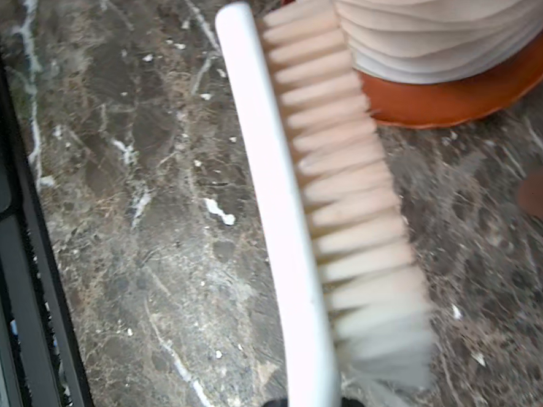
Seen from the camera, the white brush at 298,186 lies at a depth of 92 mm.
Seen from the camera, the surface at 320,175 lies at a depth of 92 mm.
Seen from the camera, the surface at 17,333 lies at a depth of 356 mm.
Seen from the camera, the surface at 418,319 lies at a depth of 83 mm.
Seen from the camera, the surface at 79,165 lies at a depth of 367 mm.
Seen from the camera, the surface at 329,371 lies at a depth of 78 mm.
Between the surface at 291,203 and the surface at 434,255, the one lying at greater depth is the surface at 434,255.
